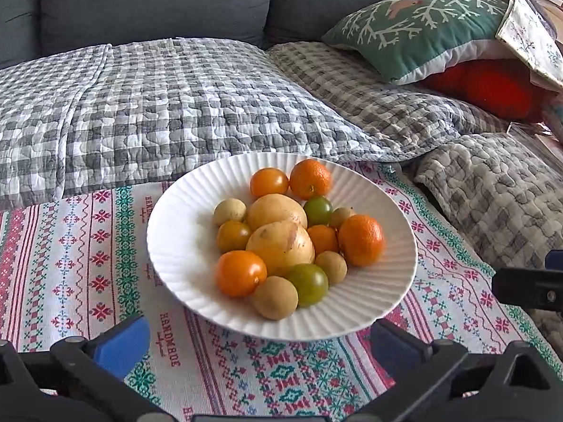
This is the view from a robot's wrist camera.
Hey, how wide's the fruit at (240, 270)? Tell me briefly. -> Approximately 3.4 centimeters.
Give the depth of the white ribbed plate relative to the camera. Answer in a sentence. -> The camera is 26.3 centimeters from the white ribbed plate.
Could you estimate how far the striped patterned cloth is from the camera? Answer in a sentence. -> The striped patterned cloth sits about 25.8 centimeters away.
